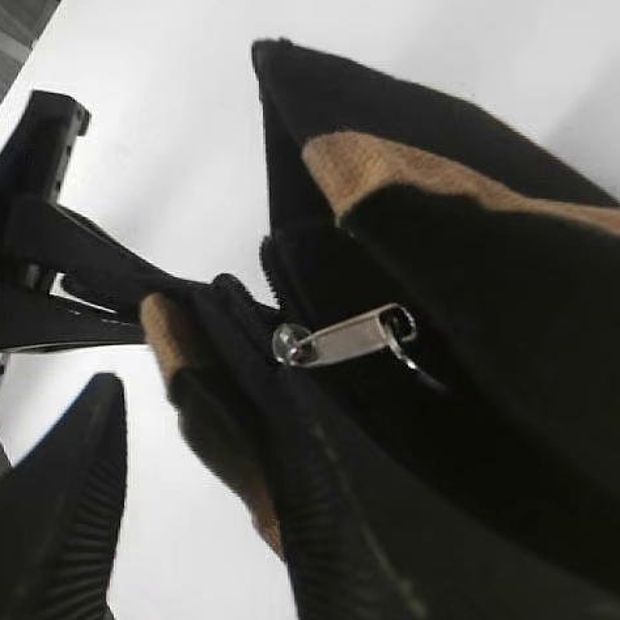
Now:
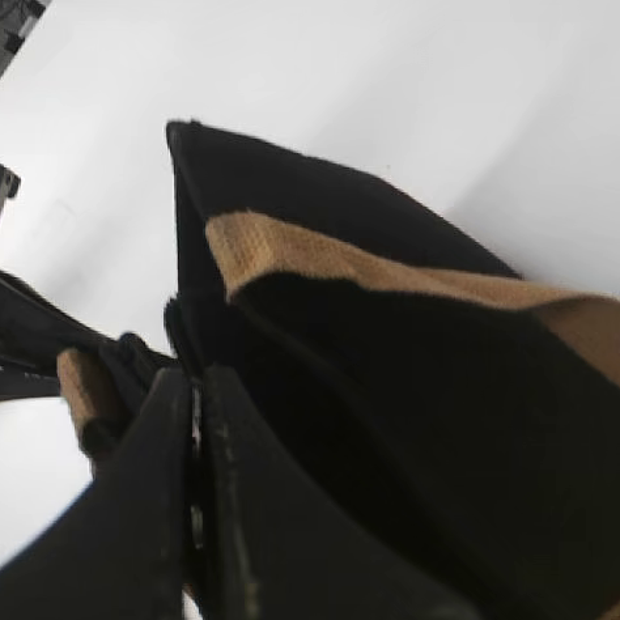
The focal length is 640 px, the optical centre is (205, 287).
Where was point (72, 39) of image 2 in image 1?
out of view
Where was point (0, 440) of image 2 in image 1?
[66, 384]
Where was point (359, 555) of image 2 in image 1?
on the gripper
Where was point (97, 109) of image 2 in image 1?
[152, 47]
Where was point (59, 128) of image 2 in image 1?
[113, 69]
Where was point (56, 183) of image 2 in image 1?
[113, 127]
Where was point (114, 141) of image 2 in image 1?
[171, 81]
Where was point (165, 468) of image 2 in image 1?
on the gripper
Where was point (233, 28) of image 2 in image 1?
out of view
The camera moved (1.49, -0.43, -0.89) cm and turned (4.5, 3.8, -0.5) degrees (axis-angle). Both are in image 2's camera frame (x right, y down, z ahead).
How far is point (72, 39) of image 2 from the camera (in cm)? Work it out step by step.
Match in image 1: out of view, so can't triangulate
Depth by eye ≈ 60.6 cm
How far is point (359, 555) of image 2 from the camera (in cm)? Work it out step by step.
Match in image 1: it moves with the camera, so can't triangulate
Depth by eye ≈ 6.6 cm
